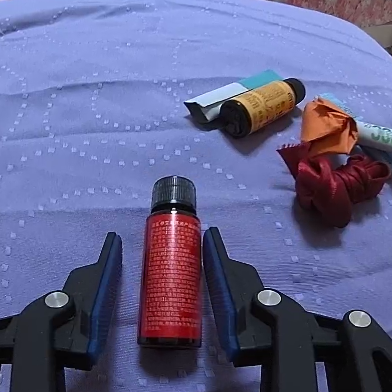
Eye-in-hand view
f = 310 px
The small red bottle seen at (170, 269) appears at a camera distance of 10.2cm.
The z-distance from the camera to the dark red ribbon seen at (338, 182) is 12.8cm.
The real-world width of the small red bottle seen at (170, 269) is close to 2.1cm.
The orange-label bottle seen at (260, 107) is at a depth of 16.8cm.
